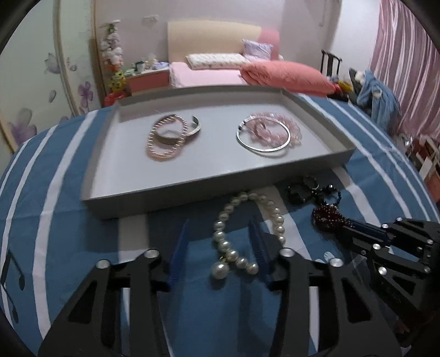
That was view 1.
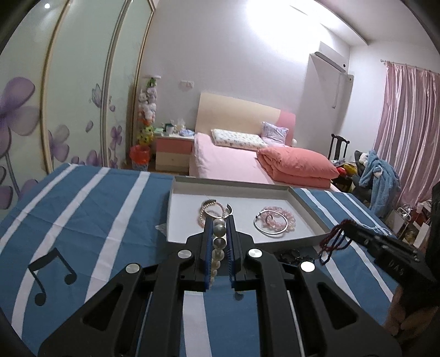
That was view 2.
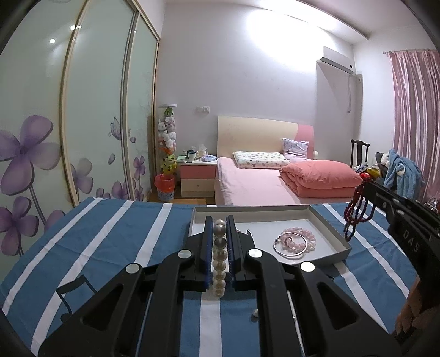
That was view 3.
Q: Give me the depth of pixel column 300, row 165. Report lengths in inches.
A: About 53 in.
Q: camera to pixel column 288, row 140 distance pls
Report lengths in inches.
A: About 86 in.
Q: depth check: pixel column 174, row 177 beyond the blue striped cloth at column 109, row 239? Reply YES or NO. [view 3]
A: YES.
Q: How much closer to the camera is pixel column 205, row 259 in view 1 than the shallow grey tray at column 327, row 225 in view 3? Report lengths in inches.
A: 9 in.
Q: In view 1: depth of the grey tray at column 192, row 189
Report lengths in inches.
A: About 5 in.
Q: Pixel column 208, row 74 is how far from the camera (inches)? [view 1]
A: About 52 in.
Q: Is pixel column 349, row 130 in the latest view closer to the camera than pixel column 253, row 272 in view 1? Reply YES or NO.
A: NO.
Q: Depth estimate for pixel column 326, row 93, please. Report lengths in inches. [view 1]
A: About 43 in.
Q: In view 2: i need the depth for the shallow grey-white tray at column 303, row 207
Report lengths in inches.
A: About 16 in.
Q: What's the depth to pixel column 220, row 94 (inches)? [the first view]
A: About 11 in.
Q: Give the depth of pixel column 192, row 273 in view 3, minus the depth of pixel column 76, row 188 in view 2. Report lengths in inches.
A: -9 in.
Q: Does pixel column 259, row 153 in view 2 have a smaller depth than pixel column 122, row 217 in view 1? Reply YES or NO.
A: NO.
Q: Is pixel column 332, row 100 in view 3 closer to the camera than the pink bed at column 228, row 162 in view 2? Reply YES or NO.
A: NO.
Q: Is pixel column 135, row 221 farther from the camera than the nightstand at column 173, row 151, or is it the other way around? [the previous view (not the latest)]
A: The nightstand at column 173, row 151.
